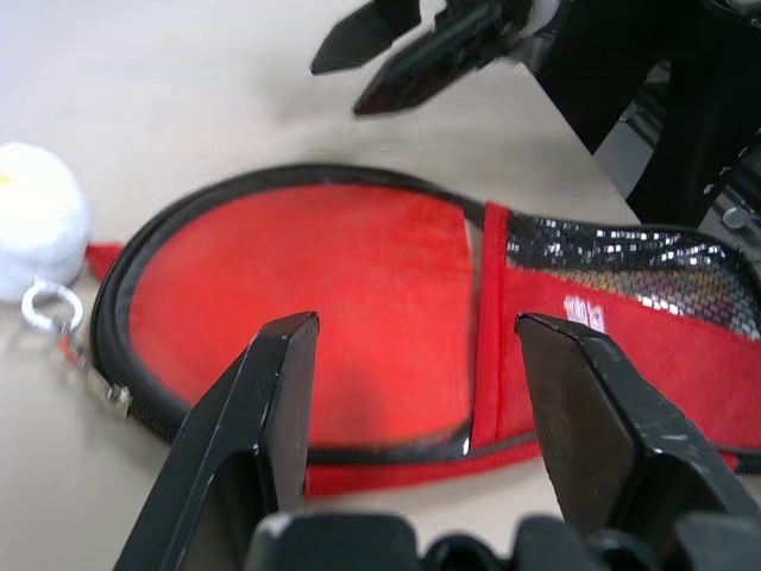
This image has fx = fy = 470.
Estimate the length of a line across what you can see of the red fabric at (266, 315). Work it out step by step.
Physical size: about 13.8 cm
Endpoints: (130, 315), (471, 315)
Size in the image = 471 - 130 = 341 px
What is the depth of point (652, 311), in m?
0.20
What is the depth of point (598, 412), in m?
0.07
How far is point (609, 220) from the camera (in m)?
0.29
